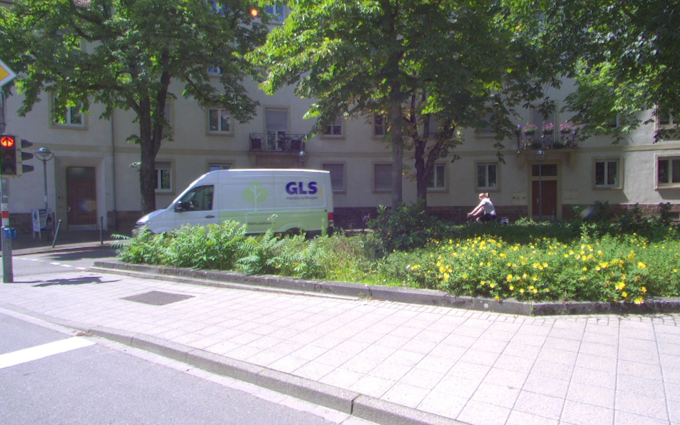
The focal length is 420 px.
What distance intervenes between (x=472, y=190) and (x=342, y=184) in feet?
25.1

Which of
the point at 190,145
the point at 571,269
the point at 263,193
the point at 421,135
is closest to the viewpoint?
the point at 571,269

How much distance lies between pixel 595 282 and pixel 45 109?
23.0m

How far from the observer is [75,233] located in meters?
19.9

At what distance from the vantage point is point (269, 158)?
76.7 ft

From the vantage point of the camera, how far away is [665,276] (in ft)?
16.1

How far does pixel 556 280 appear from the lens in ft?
15.8

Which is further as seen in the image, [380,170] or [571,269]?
[380,170]

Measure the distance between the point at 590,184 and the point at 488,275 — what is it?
69.1 ft

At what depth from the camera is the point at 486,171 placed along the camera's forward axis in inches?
946

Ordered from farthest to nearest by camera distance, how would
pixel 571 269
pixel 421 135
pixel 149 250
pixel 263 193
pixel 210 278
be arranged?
pixel 421 135 > pixel 263 193 > pixel 149 250 > pixel 210 278 > pixel 571 269

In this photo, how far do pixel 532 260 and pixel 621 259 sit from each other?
1.02 meters

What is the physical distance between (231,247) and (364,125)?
1680 cm

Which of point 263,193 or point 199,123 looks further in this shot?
point 199,123

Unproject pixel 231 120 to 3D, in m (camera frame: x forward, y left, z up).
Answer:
(23.05, 5.94, 4.83)

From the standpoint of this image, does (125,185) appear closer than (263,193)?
No

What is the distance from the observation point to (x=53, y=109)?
20.0 meters

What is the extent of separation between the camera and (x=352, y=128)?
24.0m

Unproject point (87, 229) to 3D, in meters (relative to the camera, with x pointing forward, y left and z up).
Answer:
(21.25, 12.49, -0.78)

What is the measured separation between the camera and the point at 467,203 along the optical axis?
23956 mm

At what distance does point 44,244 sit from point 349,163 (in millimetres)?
14606

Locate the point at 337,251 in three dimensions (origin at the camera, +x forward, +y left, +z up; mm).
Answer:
(9054, 56, -815)

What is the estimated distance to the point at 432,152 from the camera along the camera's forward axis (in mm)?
24088
